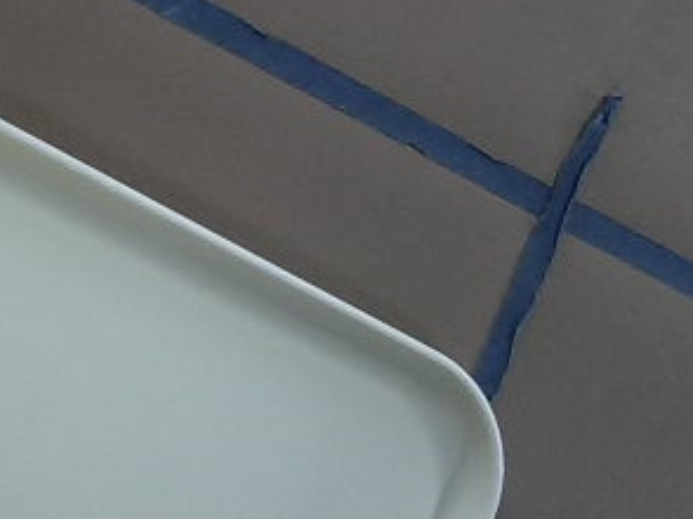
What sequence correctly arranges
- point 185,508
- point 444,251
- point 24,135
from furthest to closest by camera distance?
point 444,251 → point 185,508 → point 24,135

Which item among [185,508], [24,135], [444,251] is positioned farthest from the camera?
[444,251]

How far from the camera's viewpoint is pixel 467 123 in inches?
12.32

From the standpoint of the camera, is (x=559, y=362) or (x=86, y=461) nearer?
(x=86, y=461)

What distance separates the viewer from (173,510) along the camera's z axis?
0.287 m

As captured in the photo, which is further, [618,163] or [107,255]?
[618,163]

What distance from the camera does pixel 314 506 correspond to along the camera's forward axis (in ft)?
0.981

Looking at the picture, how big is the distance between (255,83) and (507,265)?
0.090 metres

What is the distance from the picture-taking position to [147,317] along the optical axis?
282mm

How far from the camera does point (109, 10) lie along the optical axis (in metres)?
0.279

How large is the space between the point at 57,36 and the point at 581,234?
6.28 inches

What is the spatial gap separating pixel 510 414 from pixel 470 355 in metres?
0.021

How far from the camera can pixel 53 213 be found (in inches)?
10.77

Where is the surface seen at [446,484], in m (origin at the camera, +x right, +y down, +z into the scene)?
(0.027, 0.062, 0.309)

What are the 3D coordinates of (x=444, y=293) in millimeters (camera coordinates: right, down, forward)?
(27, 9, 312)

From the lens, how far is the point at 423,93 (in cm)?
30.8

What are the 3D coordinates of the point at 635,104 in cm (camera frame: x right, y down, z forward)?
(8.6, -4.6, 33.1)

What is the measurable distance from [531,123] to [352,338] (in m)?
0.083

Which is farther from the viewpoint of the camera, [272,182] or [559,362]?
[559,362]

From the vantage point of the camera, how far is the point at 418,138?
1.011ft

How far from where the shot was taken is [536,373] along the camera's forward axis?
323mm

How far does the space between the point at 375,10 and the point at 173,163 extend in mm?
72

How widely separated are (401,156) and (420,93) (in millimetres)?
19
